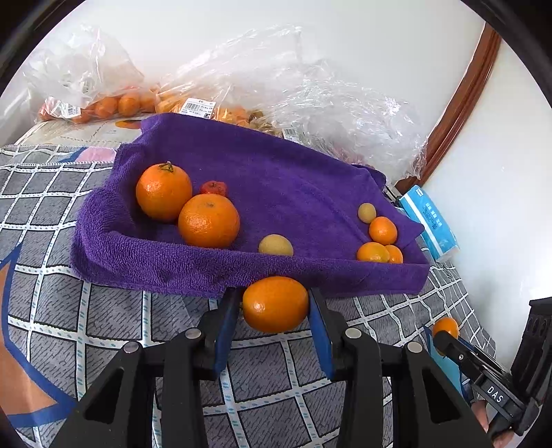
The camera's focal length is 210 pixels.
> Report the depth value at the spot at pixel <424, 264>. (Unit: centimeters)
20.8 cm
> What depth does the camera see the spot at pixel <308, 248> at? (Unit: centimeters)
19.2 cm
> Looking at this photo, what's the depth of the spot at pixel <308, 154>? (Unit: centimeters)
29.1 cm
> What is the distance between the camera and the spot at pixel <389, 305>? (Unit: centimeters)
19.0 cm
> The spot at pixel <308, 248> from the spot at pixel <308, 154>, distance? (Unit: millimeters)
167 mm
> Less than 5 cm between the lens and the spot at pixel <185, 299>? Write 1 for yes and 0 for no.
0
